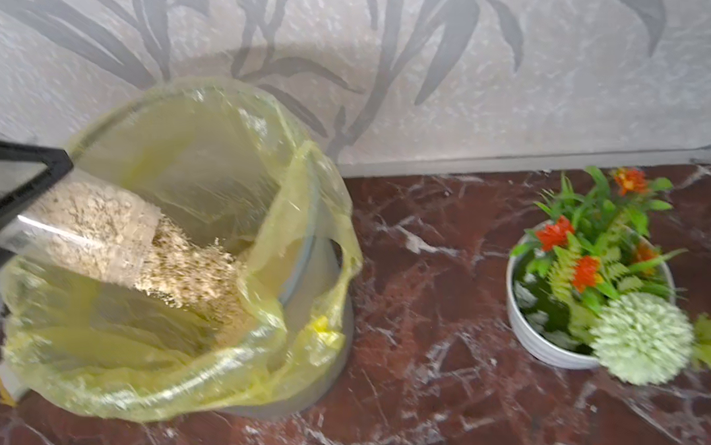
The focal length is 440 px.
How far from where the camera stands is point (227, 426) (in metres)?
0.53

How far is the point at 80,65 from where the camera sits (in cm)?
57.5

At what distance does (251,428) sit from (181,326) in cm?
14.7

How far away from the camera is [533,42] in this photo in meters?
0.51

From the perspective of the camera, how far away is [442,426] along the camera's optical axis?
0.49 metres

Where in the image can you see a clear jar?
[81,236]

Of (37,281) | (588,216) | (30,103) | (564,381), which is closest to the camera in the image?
(37,281)

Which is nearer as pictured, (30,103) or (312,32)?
(312,32)

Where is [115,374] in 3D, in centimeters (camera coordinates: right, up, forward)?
(-16.8, -9.9, 28.6)

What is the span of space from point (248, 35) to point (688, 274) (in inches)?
21.58

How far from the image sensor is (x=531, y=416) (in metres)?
0.48

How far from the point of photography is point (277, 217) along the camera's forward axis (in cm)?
29.8

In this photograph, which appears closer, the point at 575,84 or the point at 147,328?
the point at 147,328

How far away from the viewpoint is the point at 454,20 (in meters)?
0.49

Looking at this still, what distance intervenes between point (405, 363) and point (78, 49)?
55.1 cm

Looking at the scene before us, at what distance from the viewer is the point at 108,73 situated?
58.5 centimetres

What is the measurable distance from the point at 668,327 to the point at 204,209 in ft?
1.46

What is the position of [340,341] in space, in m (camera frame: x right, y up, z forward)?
(-0.014, -0.092, 0.361)
